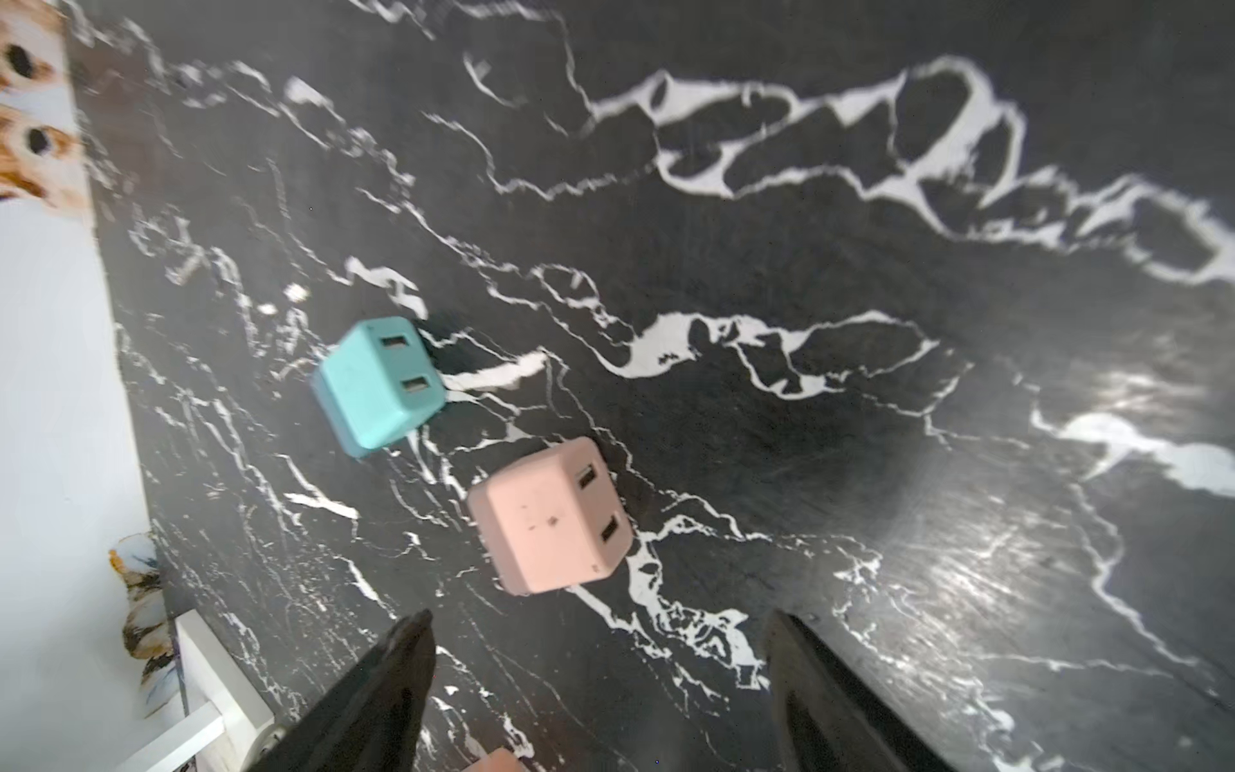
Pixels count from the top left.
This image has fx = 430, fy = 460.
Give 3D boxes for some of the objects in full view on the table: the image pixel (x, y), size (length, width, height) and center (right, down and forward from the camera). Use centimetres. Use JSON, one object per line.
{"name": "pink cube", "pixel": [554, 518], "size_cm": [4.5, 4.2, 2.8], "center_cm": [-2.3, 4.1, 15.4]}

